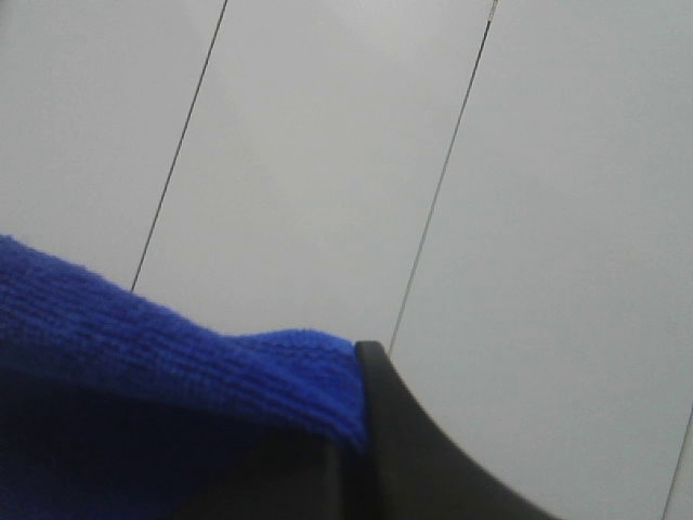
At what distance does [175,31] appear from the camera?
0.78 m

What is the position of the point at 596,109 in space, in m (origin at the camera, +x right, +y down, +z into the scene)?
(0.321, -0.169, 0.704)

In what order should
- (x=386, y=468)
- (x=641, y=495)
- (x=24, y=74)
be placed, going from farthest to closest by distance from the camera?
(x=24, y=74)
(x=641, y=495)
(x=386, y=468)

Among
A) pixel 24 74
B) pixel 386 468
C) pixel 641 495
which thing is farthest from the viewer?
pixel 24 74

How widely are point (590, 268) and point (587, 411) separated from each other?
176 millimetres

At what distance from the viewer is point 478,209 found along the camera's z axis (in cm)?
70.4

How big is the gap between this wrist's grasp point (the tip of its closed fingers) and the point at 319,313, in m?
0.60

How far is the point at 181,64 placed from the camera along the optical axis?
773mm

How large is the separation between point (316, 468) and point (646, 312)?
0.71 meters

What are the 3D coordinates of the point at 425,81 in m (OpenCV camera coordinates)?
(0.106, -0.215, 0.734)

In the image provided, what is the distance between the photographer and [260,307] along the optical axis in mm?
722

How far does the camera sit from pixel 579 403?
675mm

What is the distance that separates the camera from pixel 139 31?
30.96 inches

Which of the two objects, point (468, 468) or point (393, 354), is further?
point (393, 354)

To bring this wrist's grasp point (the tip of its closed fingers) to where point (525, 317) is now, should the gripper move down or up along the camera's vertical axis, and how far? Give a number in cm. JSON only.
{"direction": "down", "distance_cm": 6.6}

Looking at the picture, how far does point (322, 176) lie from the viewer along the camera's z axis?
2.416 ft

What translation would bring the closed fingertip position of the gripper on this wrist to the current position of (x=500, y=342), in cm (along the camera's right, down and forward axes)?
(19.5, 9.7, 56.7)

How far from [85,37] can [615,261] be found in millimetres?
792

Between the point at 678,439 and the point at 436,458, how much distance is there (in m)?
0.74

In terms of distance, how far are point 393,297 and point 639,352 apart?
0.31m

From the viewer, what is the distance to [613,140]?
2.287 ft

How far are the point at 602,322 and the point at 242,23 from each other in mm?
626

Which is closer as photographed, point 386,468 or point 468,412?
point 386,468

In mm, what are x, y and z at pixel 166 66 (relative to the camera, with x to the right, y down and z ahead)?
(-256, -248, 776)

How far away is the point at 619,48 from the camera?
0.71 metres

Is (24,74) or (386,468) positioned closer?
(386,468)

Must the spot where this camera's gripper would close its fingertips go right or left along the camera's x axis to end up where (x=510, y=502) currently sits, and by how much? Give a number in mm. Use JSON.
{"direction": "right", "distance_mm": 19}
